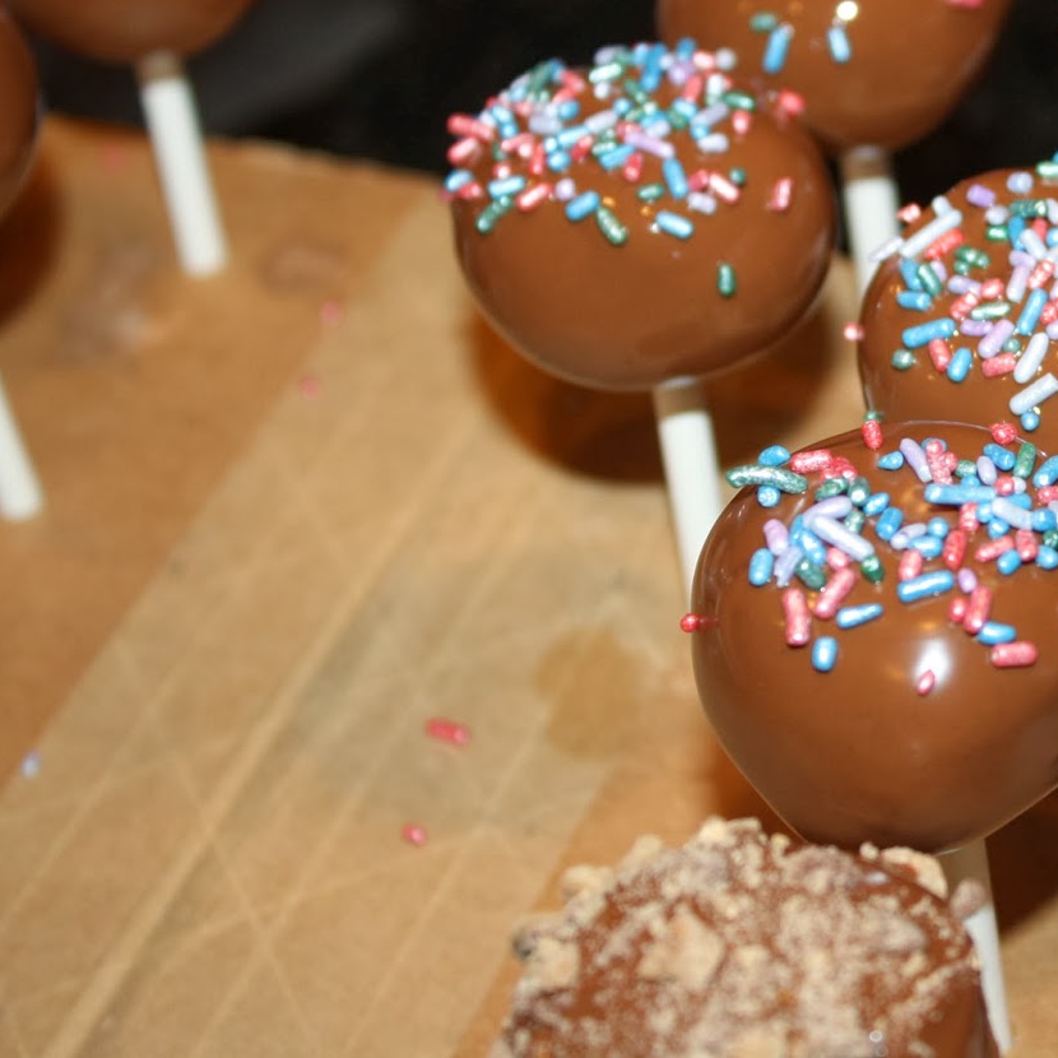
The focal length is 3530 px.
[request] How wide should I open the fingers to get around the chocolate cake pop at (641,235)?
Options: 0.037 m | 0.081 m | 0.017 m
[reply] 0.037 m
